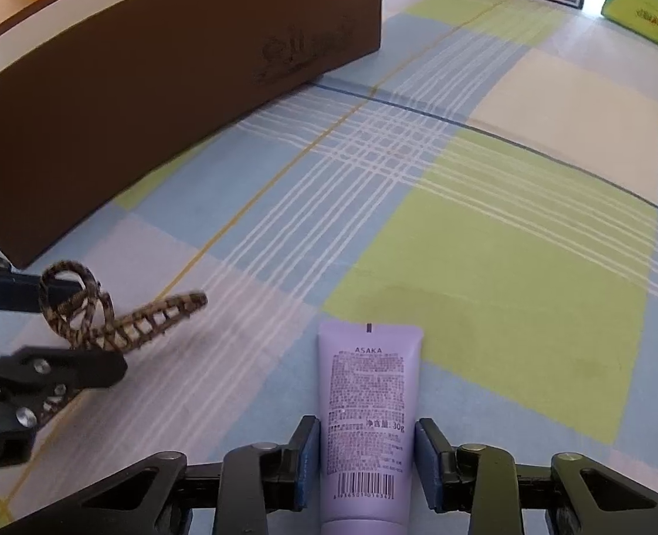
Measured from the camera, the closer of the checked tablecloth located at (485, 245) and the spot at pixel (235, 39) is the checked tablecloth located at (485, 245).
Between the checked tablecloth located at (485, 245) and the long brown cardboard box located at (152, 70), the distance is 0.22 m.
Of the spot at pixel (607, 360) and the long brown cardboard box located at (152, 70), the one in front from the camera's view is the spot at pixel (607, 360).
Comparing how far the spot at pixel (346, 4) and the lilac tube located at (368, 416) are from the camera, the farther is the spot at pixel (346, 4).
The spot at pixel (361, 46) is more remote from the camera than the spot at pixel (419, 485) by 0.21 m.
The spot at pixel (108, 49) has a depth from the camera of 0.20 m.
